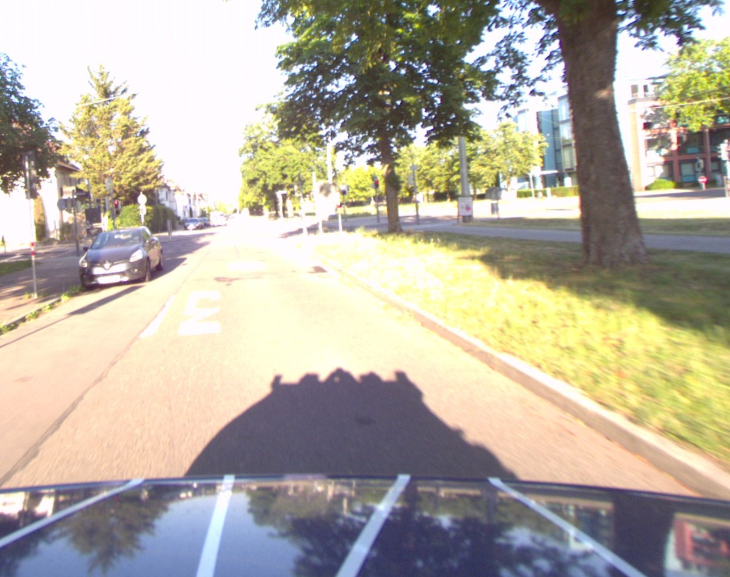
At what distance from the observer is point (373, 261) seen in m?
12.6

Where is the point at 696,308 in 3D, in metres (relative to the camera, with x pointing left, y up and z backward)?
(-3.24, -0.14, -6.50)

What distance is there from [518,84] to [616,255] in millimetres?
5068

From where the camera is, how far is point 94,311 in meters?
9.27

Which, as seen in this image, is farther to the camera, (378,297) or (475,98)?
(475,98)

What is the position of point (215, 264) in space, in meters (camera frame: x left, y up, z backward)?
(4.99, 0.73, -16.50)

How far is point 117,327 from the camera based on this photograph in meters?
7.74

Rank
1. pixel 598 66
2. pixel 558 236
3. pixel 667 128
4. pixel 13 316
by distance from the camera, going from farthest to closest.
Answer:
pixel 667 128 → pixel 558 236 → pixel 13 316 → pixel 598 66

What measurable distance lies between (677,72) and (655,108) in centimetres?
442

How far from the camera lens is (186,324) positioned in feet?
25.7

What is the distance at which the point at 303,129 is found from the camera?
20.6m

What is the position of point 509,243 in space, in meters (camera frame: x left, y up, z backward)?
(-3.60, 1.28, -15.29)

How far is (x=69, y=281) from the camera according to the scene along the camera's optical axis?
13661 millimetres

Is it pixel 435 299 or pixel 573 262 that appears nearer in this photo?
pixel 435 299

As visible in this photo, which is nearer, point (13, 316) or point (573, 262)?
point (13, 316)

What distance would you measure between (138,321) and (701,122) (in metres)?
68.1

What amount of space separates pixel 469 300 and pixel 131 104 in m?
47.7

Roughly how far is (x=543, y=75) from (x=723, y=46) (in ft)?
215

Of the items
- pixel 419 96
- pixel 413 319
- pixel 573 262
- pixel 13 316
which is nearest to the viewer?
pixel 413 319

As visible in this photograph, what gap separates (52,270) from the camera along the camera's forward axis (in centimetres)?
1710

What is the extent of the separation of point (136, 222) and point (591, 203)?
4510cm

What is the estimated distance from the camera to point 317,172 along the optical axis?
54.6 meters

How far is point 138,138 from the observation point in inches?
1717
